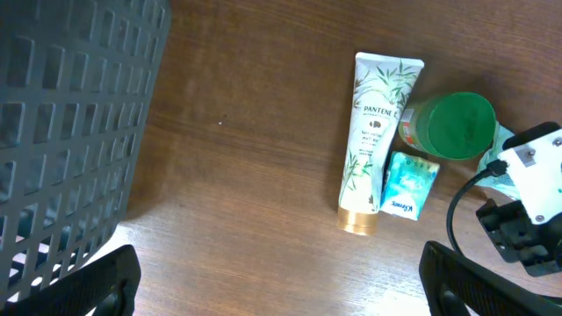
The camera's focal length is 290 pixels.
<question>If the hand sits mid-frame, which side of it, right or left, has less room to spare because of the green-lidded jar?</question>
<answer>Right</answer>
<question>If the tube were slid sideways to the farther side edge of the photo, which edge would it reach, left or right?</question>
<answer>Left</answer>
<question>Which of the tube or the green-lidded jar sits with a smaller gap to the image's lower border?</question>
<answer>The green-lidded jar</answer>
